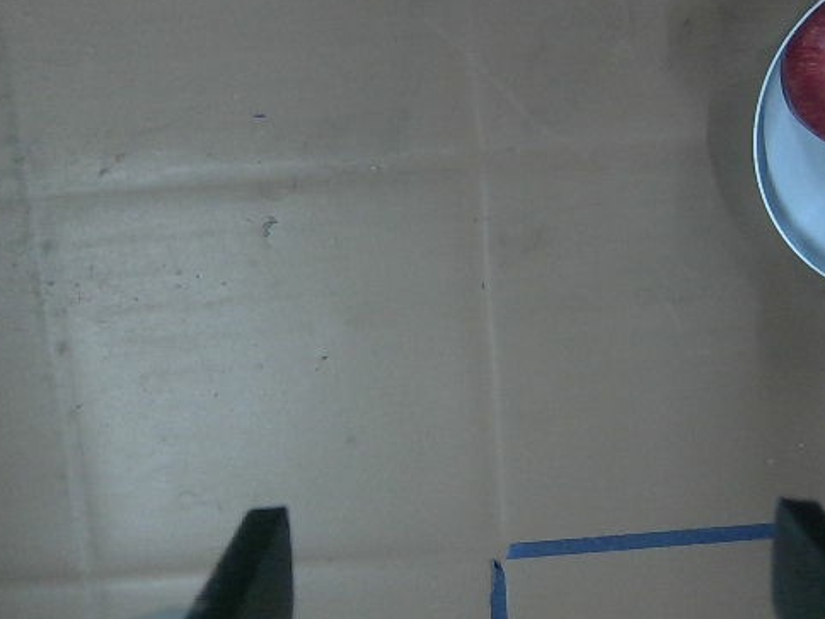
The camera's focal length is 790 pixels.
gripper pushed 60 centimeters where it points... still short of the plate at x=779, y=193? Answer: No
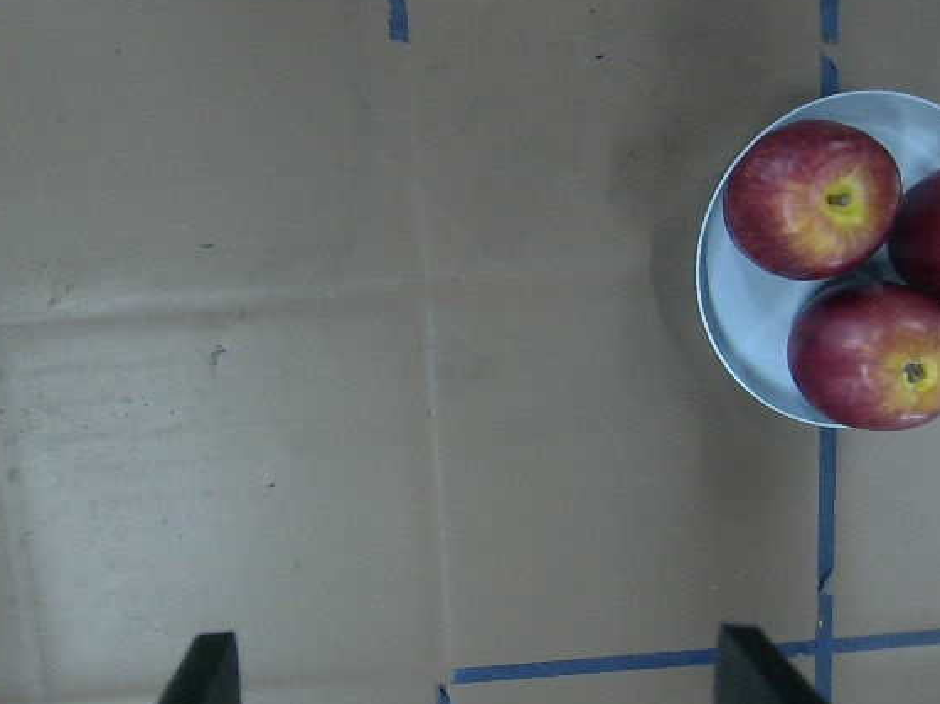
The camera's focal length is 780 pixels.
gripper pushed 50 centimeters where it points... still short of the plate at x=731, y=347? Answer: No
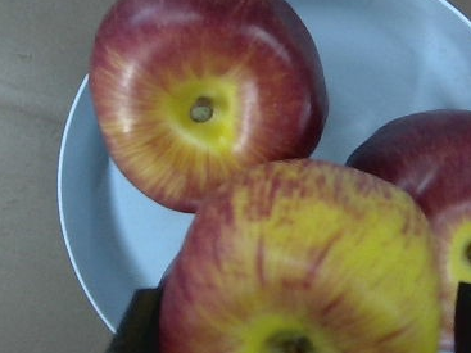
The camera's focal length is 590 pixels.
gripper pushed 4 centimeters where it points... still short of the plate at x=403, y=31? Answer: Yes
